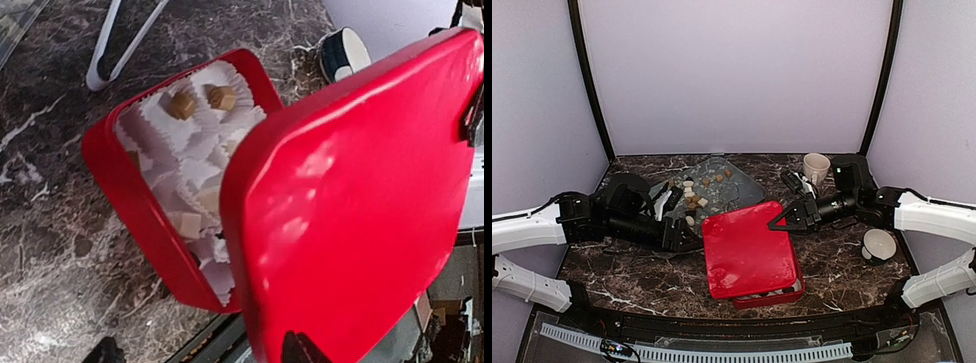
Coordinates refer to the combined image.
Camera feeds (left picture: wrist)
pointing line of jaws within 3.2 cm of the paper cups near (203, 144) Yes.
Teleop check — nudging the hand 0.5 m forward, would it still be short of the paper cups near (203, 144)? No.
